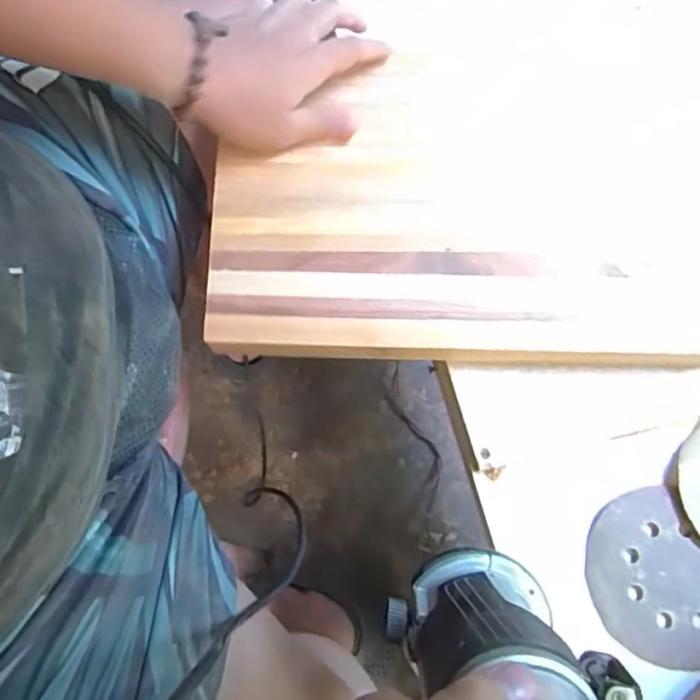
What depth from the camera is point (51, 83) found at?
436 millimetres

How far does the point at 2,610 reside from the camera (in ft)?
0.903

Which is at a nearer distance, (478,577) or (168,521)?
(478,577)

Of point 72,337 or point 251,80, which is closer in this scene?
point 72,337

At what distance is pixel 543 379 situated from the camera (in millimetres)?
455

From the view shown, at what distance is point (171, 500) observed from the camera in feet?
1.422

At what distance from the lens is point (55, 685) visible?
0.318 meters

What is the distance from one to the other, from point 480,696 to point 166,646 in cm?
21.6

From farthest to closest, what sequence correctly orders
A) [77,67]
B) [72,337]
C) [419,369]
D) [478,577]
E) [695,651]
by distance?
[419,369] > [695,651] > [77,67] > [478,577] > [72,337]

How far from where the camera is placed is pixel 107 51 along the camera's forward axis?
36.8 cm

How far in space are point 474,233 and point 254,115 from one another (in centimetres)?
18.5

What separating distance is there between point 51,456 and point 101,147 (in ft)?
0.940

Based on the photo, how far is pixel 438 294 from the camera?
42.8 cm

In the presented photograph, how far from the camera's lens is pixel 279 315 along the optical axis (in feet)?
1.371

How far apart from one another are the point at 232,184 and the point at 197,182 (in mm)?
100

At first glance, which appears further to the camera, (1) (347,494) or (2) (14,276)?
(1) (347,494)

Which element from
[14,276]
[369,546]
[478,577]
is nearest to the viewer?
[14,276]

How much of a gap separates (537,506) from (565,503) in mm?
21

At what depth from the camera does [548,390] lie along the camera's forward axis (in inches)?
17.92

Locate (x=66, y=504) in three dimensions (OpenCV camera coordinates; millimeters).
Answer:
(-142, 77, 287)

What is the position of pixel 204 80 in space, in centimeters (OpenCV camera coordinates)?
(-9.9, -18.2, 38.4)

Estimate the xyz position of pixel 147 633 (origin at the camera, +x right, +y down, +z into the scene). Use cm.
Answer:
(-12.3, 17.2, 35.2)

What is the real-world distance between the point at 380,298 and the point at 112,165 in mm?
241
